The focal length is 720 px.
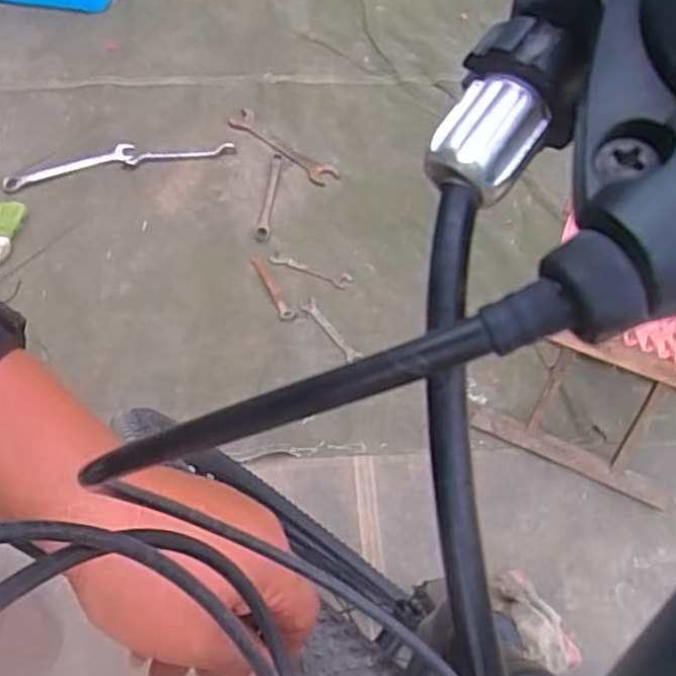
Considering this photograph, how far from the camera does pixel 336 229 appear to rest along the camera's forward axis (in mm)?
1321

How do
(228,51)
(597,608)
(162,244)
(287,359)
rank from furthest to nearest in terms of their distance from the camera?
(228,51)
(162,244)
(287,359)
(597,608)

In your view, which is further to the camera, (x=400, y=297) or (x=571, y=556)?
(x=400, y=297)

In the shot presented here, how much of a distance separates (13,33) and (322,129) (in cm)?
73.5

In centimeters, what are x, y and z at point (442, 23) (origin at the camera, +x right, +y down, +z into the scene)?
(23.1, -69.7, 160.4)

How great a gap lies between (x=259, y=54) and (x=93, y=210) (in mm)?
528

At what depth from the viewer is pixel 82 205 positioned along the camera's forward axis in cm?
135.1

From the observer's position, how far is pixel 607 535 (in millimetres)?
1023

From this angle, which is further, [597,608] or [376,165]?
[376,165]

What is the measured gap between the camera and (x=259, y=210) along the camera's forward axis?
1.308 meters

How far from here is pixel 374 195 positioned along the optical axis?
1.367 metres

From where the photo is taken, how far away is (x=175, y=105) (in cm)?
150.3

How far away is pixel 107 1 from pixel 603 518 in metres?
1.486

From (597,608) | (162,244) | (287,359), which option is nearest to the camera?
(597,608)

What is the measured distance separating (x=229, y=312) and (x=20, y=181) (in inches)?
18.99

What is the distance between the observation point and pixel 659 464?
1081mm

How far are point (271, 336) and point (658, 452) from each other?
0.637m

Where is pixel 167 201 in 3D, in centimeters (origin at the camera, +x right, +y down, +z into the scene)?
(-32.2, -25.9, 136.4)

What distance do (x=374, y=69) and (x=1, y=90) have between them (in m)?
0.780

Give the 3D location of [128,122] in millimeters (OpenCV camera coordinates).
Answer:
(-430, -443, 1480)

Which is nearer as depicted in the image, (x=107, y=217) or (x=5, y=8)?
(x=107, y=217)

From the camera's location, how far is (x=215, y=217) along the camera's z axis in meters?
1.324

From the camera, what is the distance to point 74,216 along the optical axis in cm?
134.0
